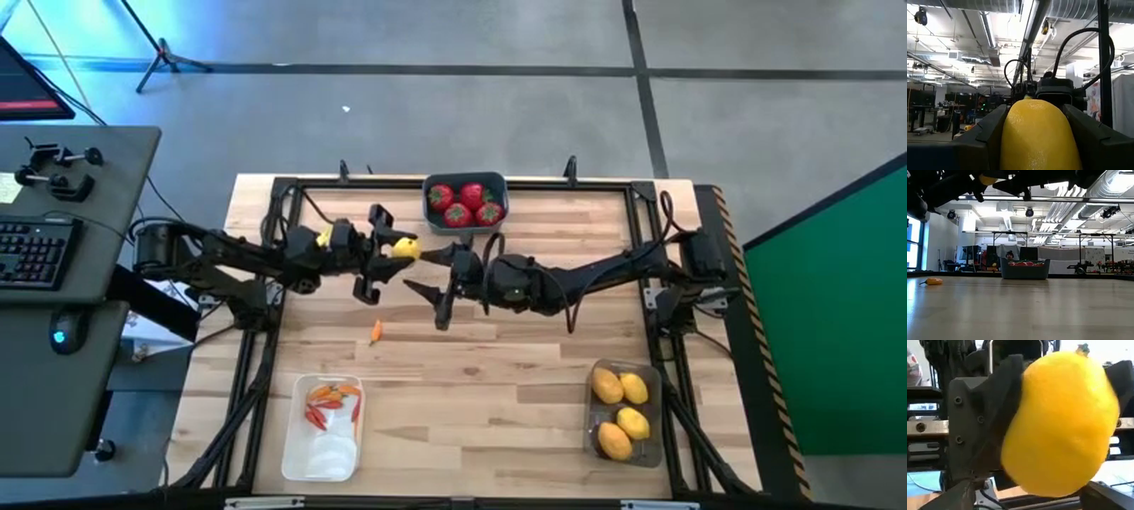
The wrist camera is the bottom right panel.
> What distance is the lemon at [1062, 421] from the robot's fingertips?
The fingertips are 0.04 m from the lemon at [1062, 421].
